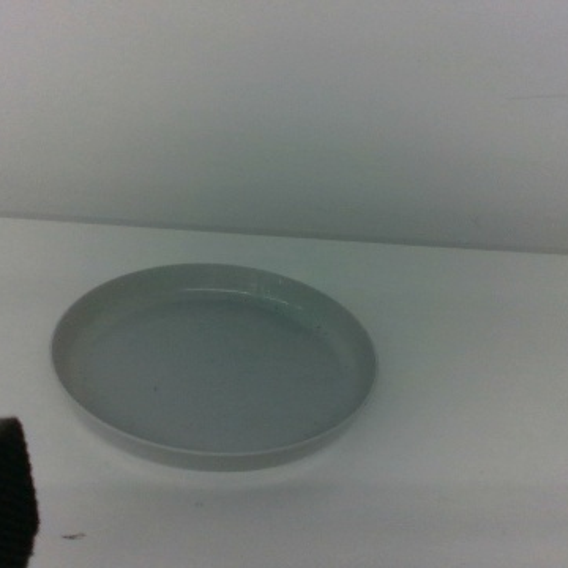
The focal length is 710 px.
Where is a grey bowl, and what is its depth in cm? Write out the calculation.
Pixel: (216, 362)
Endpoints: (56, 366), (374, 366)
Span in pixels = 374 - 56 = 318 px
True span ≈ 18.6 cm
Depth = focal length * true span / span in pixels = 710 * 18.6 / 318 = 41.5 cm
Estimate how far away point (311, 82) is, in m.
0.584
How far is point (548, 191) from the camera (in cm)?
65.5
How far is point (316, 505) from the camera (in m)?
0.345
